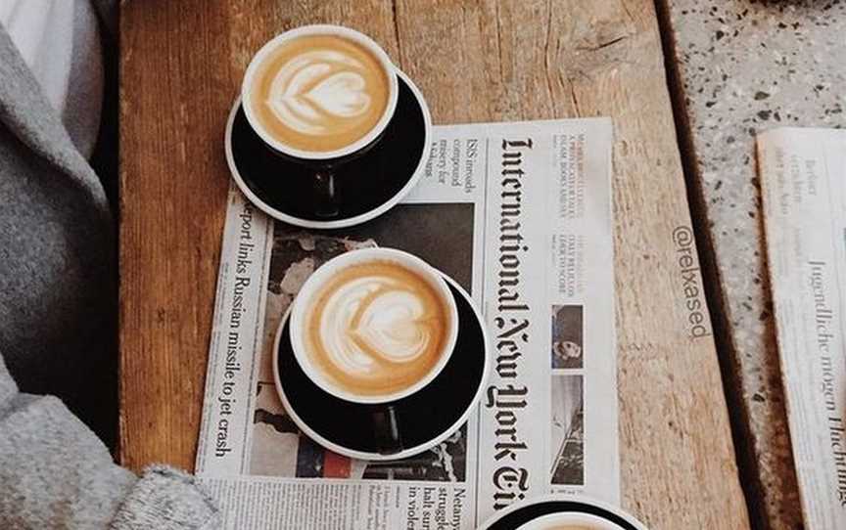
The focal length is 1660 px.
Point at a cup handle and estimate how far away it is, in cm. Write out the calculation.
Location: (325, 192)
Opposite edges: (324, 165), (326, 216)
Span in the image = √((326 - 324)² + (216 - 165)²) = 51 px
Real span ≈ 3.3 cm
Depth = focal length · real span / span in the image = 1660 · 3.3 / 51 = 107.4 cm
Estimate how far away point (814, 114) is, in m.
1.126
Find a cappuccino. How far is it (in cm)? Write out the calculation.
Location: (375, 328)
Opposite edges: (305, 339), (451, 318)
Span in the image = √((451 - 305)² + (339 - 318)²) = 148 px
Real span ≈ 9.1 cm
Depth = focal length · real span / span in the image = 1660 · 9.1 / 148 = 102.1 cm
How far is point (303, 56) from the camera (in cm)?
109.6
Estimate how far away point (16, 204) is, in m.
1.116
